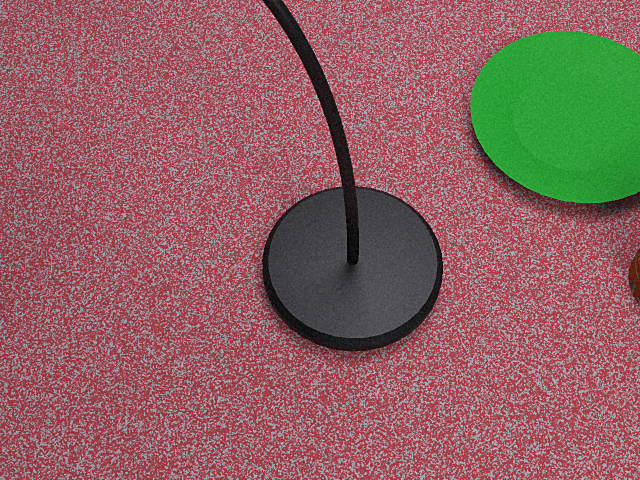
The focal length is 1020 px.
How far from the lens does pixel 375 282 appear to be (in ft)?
2.52

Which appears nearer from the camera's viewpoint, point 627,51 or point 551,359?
point 551,359

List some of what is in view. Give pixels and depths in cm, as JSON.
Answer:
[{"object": "plate", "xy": [562, 115], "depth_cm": 85.9}]

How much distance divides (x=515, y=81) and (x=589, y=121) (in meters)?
0.07

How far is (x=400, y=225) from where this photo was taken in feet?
2.60

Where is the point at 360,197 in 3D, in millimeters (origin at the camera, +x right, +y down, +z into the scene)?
(32, -33, 804)

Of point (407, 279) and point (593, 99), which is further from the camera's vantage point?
point (593, 99)

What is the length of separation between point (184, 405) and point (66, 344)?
0.10 meters

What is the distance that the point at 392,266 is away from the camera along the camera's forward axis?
775mm

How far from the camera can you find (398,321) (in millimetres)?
753

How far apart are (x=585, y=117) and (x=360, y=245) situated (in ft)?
0.76

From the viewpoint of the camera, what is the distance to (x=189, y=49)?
0.90 meters

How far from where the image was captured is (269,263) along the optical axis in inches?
30.55

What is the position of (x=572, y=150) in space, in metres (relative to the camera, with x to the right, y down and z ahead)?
(0.208, -0.074, 0.843)

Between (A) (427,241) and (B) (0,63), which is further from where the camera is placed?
(B) (0,63)

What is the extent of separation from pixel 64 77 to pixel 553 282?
1.461 ft

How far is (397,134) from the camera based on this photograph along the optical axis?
0.85 m

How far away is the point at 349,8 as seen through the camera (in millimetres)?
920
